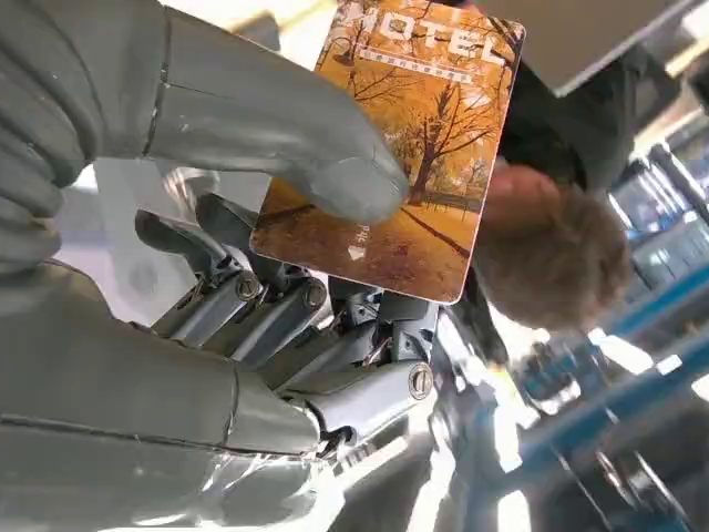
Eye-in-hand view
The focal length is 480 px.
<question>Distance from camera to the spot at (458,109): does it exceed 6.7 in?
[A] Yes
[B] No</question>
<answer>[B] No</answer>
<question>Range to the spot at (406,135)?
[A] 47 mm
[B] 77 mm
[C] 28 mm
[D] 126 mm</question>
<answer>[D] 126 mm</answer>
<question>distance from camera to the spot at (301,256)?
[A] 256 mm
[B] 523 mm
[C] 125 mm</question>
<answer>[C] 125 mm</answer>
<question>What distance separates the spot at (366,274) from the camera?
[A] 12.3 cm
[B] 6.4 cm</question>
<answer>[A] 12.3 cm</answer>
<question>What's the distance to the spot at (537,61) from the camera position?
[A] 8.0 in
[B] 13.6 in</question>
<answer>[B] 13.6 in</answer>
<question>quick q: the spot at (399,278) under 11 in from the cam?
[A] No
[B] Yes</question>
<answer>[B] Yes</answer>
